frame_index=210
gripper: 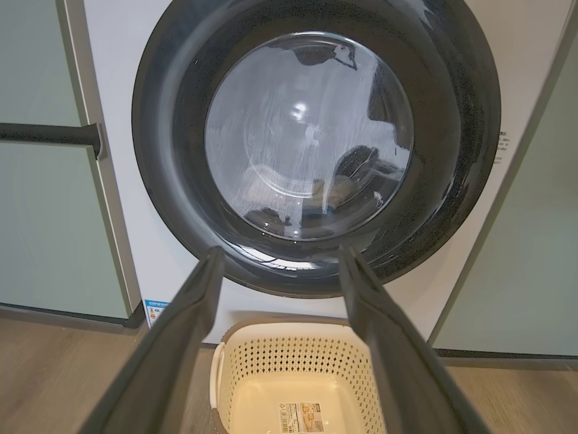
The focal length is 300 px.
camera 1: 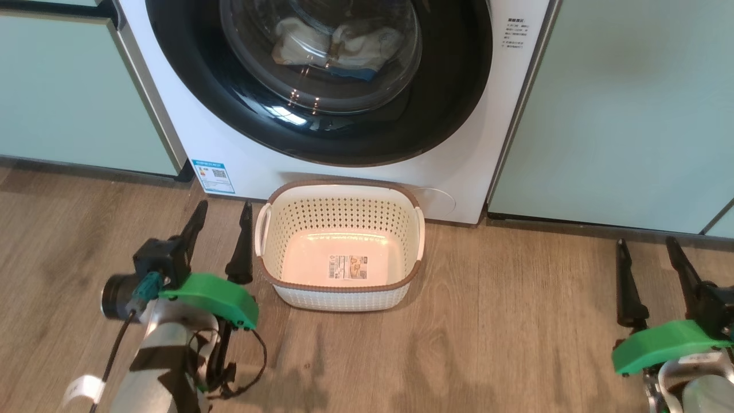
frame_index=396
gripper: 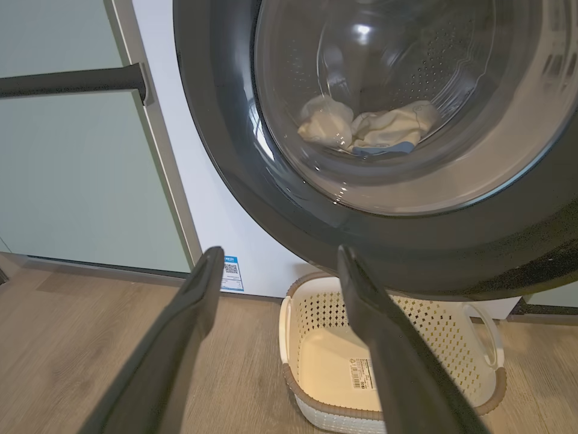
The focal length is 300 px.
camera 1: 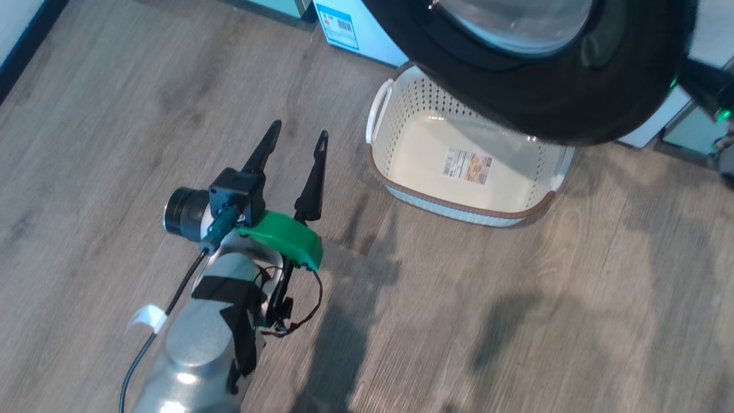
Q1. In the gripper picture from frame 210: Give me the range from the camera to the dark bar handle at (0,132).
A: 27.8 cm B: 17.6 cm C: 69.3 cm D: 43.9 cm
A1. D

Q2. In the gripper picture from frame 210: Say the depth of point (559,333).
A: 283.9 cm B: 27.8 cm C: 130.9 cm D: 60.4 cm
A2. D

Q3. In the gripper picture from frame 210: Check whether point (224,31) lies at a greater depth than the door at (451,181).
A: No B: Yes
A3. A

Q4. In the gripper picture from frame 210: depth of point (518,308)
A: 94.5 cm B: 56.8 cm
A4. B

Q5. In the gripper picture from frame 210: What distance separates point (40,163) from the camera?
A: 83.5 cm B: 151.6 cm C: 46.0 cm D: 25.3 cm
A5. C

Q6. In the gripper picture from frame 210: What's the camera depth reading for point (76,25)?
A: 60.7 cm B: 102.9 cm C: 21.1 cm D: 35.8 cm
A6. D

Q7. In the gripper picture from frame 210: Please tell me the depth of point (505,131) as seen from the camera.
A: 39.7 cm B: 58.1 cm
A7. A

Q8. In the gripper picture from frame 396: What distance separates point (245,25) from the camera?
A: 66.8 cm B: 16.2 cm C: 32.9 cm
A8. C

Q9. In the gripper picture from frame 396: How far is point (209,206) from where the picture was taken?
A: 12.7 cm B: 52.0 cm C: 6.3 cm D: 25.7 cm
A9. B

